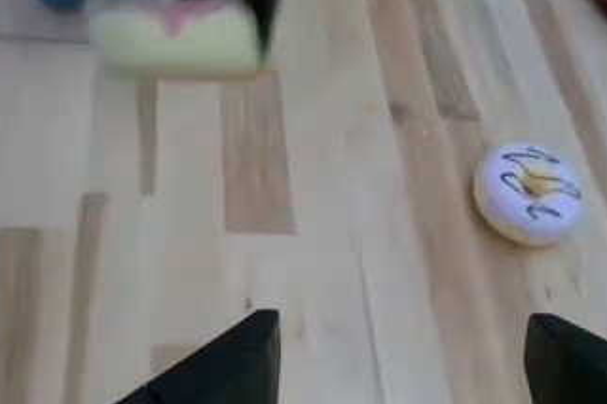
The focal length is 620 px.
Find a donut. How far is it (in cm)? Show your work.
Position in the image: (526, 184)
Edge pixels: (481, 161), (572, 226)
Size in the image = sqrt((572 - 481)**2 + (226 - 161)**2) = 112 px
Real size ~ 8.1 cm
Depth = focal length * real size / size in the image = 620 * 8.1 / 112 = 44.8 cm
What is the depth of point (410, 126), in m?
0.49
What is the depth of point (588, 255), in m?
0.47
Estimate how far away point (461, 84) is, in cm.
53.6
